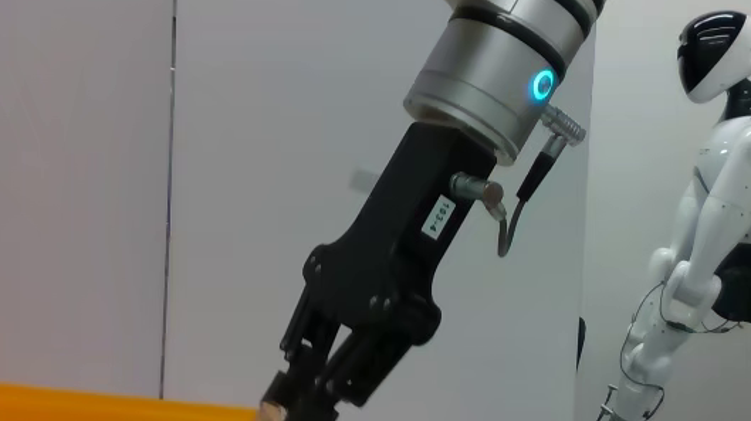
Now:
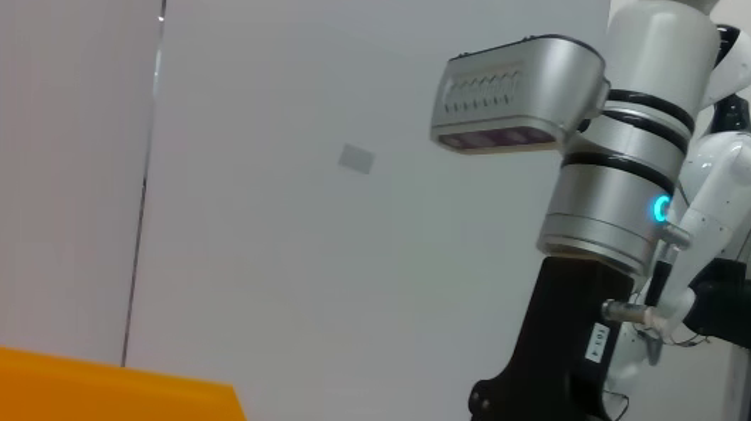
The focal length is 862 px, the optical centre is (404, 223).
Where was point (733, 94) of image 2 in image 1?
[744, 79]
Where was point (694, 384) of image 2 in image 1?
[731, 370]
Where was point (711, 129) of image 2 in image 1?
[726, 116]
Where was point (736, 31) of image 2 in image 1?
[742, 17]
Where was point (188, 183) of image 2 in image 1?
[209, 217]
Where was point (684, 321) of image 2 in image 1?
[713, 307]
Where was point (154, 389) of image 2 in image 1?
[186, 417]
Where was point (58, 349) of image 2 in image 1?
[99, 384]
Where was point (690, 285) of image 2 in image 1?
[716, 272]
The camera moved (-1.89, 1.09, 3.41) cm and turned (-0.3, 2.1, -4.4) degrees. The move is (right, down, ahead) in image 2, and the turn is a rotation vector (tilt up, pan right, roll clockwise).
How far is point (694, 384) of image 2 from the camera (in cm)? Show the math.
In image 1: (731, 370)
Lens distortion: small
Corrected for the turn = (731, 370) rotated by (0.3, -2.1, 4.4) degrees = (683, 387)
Shift in x = 683 - 694 = -11 px
Pixels from centre = 683 - 404 = 279 px
Depth = (focal length · move right - pixels from centre · move ahead) / shift = (862 · (-1.89) - 279 · 3.41) / (-11) = (-1629.18 - 951.39) / (-11) = -2580.57 / (-11) = 234.6 cm
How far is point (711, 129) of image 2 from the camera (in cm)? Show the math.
In image 1: (726, 116)
Lens distortion: small
Corrected for the turn = (726, 116) rotated by (0.3, -2.1, 4.4) degrees = (698, 136)
Shift in x = 698 - 711 = -13 px
Pixels from centre = 698 - 404 = 294 px
Depth = (focal length · move right - pixels from centre · move ahead) / shift = (862 · (-1.89) - 294 · 3.41) / (-13) = (-1629.18 - 1002.54) / (-13) = -2631.72 / (-13) = 202.4 cm
